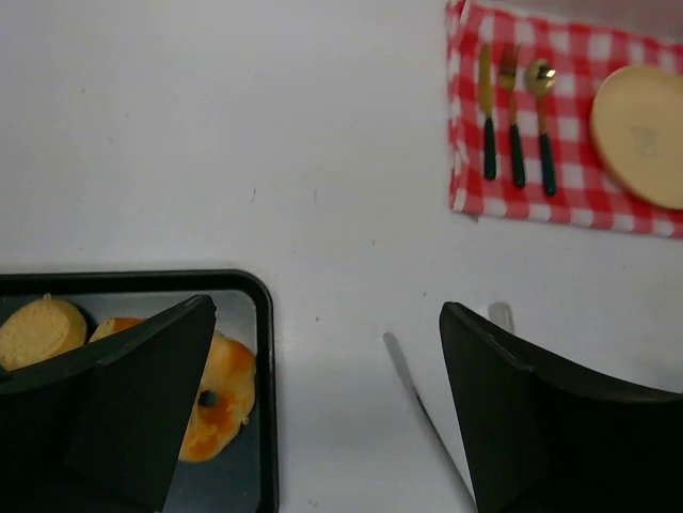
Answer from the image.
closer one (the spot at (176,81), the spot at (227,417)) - The spot at (227,417)
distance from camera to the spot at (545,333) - 46 cm
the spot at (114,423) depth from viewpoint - 8 cm
